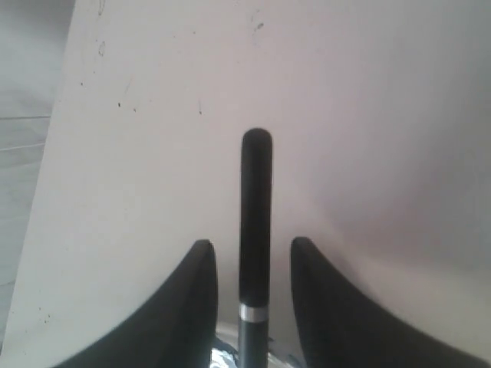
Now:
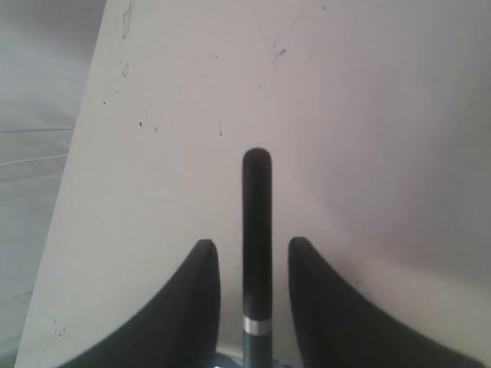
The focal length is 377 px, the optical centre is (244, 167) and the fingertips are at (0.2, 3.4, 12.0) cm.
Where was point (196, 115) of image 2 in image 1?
[176, 95]
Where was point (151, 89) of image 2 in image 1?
[129, 68]
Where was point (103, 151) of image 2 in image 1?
[81, 135]
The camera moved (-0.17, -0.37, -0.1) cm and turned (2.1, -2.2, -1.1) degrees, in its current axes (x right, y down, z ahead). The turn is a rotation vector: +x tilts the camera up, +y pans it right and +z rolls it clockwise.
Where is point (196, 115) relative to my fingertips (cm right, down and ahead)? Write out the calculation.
Match in image 1: (176, 95)
Lens distortion: small
Without the rotation = (176, 95) rotated by (-2.1, 2.2, 1.1) degrees = (192, 108)
Shift in y = 108 − 115 = -7 px, too small to triangulate
Estimated depth ≈ 19.1 cm
Right of the camera = (x − centre x) × depth / focal length = (196 − 244) × 19.1 / 377 = -2.4 cm
Down from the camera = (y − centre y) × depth / focal length = (115 − 167) × 19.1 / 377 = -2.6 cm
Offset = (right, down, depth) − fingertips = (-2.4, -2.6, 19.1) − (0.2, 3.4, 12.0) = (-2.6, -6.0, 7.1) cm
Between the fingers? no
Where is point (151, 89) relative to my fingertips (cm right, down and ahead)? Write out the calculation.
Match in image 1: (129, 68)
Lens distortion: small
Without the rotation = (129, 68) rotated by (-2.1, 2.2, 1.1) degrees = (147, 82)
Shift in y = 82 − 89 = -7 px, too small to triangulate
Estimated depth ≈ 21.9 cm
Right of the camera = (x − centre x) × depth / focal length = (151 − 244) × 21.9 / 377 = -5.4 cm
Down from the camera = (y − centre y) × depth / focal length = (89 − 167) × 21.9 / 377 = -4.5 cm
Offset = (right, down, depth) − fingertips = (-5.4, -4.5, 21.9) − (0.2, 3.4, 12.0) = (-5.6, -7.9, 9.9) cm
Between the fingers? no
